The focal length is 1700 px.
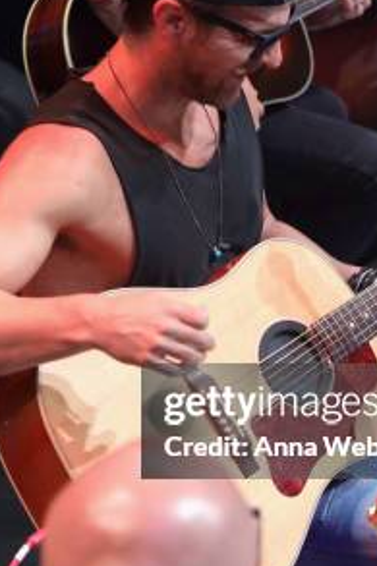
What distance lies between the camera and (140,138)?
3.07 meters

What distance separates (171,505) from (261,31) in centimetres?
139

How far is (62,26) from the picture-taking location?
13.6 ft

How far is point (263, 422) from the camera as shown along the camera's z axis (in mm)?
3004

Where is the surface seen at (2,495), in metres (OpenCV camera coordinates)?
(-0.49, 0.56, 4.53)

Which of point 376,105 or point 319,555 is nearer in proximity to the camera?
point 319,555

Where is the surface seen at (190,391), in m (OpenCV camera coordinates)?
(0.00, 0.18, 2.86)

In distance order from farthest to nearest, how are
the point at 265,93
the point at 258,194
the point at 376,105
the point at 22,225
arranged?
the point at 376,105 → the point at 265,93 → the point at 258,194 → the point at 22,225

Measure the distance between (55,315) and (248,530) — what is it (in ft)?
3.30

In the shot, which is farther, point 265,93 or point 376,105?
point 376,105

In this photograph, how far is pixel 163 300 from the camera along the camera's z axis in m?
2.67

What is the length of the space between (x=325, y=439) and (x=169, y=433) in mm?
345

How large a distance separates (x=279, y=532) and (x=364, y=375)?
391 millimetres

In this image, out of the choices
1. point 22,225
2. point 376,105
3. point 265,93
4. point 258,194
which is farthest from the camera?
point 376,105

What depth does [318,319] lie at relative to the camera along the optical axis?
315cm

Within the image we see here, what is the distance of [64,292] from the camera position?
3029mm

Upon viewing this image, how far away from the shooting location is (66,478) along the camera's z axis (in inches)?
113

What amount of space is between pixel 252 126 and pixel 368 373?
0.56 metres

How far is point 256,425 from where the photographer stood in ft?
9.81

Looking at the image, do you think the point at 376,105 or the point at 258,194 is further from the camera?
the point at 376,105

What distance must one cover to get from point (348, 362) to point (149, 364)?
65 centimetres

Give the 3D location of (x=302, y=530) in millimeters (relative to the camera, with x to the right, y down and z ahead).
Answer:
(200, 433, 2983)
